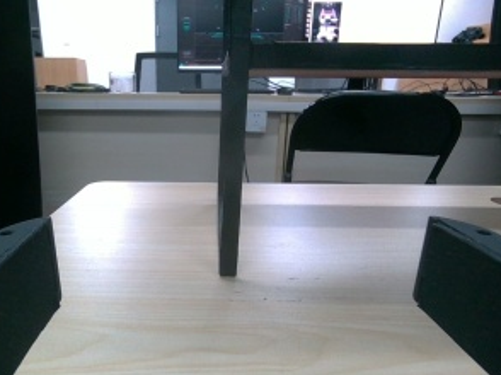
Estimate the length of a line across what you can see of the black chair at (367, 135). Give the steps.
True size ~ 42.9 cm
Opposite edges: (291, 135), (459, 137)
Size in the image = sqrt((459 - 291)**2 + (137 - 135)**2) = 168 px
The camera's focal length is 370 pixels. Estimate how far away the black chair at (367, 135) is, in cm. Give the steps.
Distance from the camera = focal length * true size / size in the image = 370 * 42.9 / 168 = 94.5 cm
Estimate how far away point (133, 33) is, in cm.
399.0
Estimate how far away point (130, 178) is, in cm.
154.9
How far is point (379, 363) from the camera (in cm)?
18.5
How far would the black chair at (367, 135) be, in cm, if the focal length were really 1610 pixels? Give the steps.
Distance from the camera = focal length * true size / size in the image = 1610 * 42.9 / 168 = 411.1 cm
